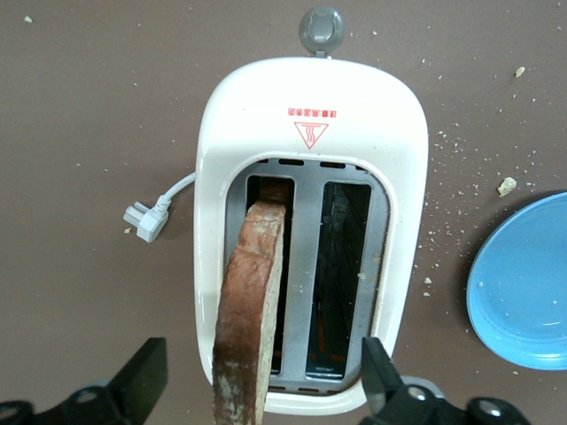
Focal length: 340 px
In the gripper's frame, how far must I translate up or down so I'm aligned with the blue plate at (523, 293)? Down: 3.8 cm.
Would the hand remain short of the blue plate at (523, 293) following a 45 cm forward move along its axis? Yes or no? No.
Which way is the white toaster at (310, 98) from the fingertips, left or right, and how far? Right: 2.2 cm.
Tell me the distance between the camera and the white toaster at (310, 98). 16.9 cm.
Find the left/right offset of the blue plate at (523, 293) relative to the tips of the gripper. Right: 26.5 cm.
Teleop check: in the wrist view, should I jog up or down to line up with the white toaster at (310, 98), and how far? Up: 11.9 cm.
